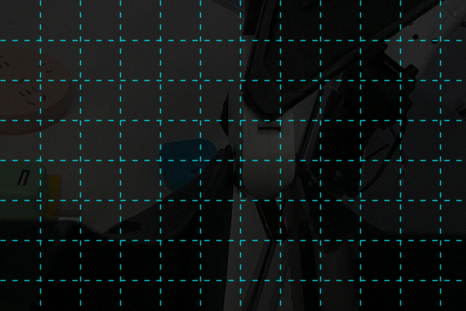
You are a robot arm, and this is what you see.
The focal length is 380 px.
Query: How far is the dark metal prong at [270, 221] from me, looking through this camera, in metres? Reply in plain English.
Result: The dark metal prong at [270, 221] sits 0.133 meters from the camera.
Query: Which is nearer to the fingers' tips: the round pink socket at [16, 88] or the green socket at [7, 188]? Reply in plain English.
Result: Comparing distances from the fingertips to the round pink socket at [16, 88] and to the green socket at [7, 188], the shorter one belongs to the green socket.
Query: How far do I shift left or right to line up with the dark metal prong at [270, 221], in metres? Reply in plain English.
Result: In the left-right direction, the dark metal prong at [270, 221] is displaced from the claw by 0.004 meters to the right.
